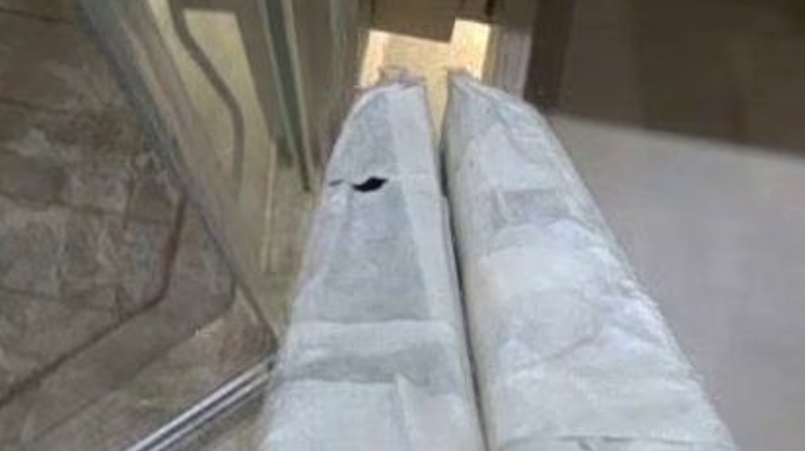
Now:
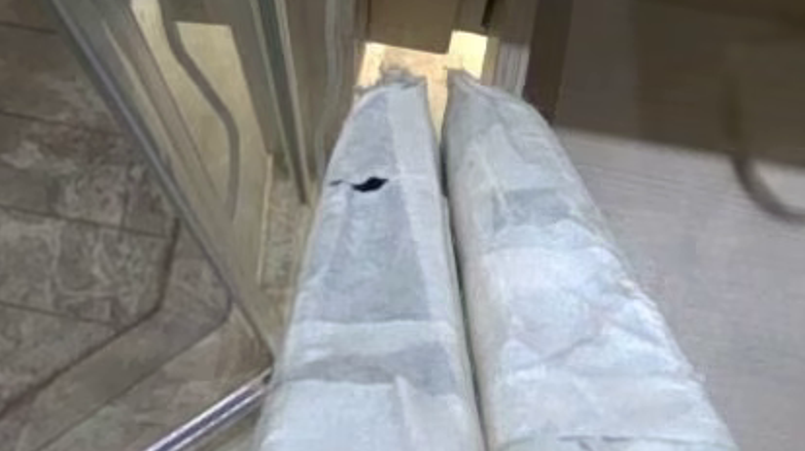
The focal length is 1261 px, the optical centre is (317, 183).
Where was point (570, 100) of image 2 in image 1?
[573, 88]
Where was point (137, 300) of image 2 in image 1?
[141, 287]
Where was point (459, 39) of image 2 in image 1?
[462, 28]
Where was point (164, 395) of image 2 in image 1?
[168, 381]
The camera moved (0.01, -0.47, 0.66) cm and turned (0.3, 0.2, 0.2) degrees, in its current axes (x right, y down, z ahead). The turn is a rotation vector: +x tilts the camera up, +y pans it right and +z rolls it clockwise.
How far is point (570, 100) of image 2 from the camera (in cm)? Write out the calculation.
In image 1: (573, 88)
Lens distortion: small
With the camera's turn undone = (573, 88) rotated by (-0.3, -0.2, -0.2) degrees = (568, 94)
Disparity in y = 94 - 100 = -6 px, too small to triangulate
Estimated depth ~ 79.6 cm
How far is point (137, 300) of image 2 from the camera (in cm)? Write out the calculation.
In image 1: (141, 287)
Lens distortion: small
With the camera's turn undone = (141, 287) rotated by (-0.3, -0.2, -0.2) degrees = (137, 294)
Disparity in y = 294 - 300 = -6 px, too small to triangulate
Estimated depth ~ 101.0 cm
